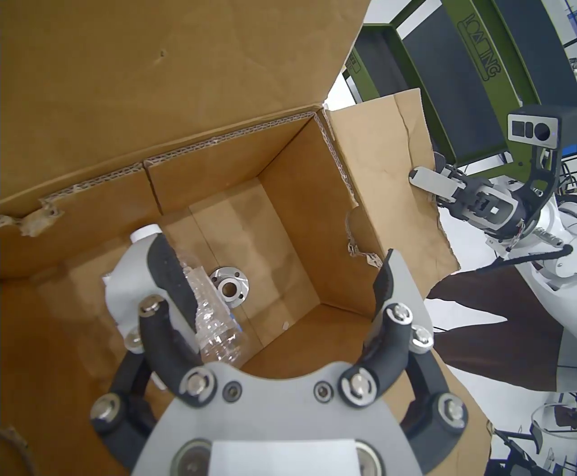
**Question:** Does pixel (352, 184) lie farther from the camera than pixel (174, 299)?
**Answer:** yes

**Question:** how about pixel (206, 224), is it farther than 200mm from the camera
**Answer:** yes

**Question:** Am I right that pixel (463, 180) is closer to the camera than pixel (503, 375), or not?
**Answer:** yes

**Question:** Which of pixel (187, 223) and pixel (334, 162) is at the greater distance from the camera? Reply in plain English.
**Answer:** I think pixel (187, 223).

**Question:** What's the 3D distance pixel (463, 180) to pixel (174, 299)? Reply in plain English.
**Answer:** Looks like 294mm.

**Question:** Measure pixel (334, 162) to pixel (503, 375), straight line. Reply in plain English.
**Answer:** 851mm or so.

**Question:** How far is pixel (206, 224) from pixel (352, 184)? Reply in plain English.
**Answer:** Best guess: 191mm.

